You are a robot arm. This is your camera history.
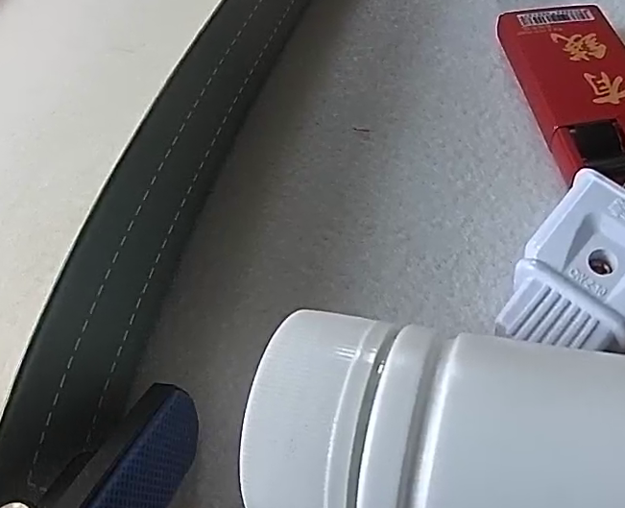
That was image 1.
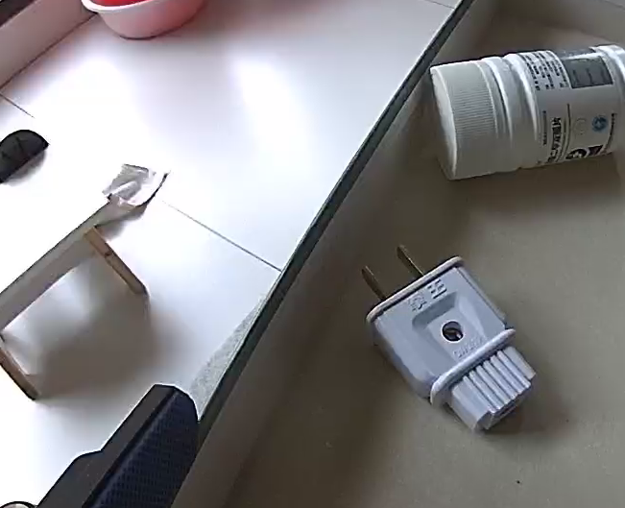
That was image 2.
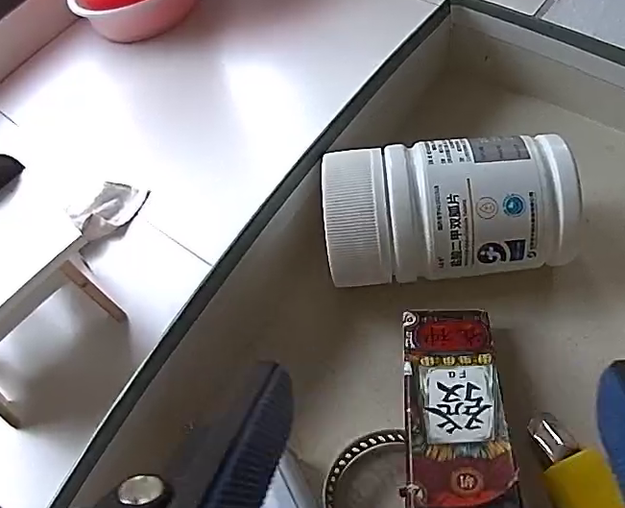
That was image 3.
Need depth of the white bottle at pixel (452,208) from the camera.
14.4 cm
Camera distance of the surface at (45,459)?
71.8 cm
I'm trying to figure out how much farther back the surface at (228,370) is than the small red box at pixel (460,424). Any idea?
3.9 cm
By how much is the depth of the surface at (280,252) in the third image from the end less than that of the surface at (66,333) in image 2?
68.7 cm
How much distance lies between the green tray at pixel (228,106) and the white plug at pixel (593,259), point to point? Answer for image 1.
9.8 cm
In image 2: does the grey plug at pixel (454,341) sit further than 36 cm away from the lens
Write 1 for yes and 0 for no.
0
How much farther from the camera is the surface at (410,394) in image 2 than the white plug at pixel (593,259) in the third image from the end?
4.8 cm
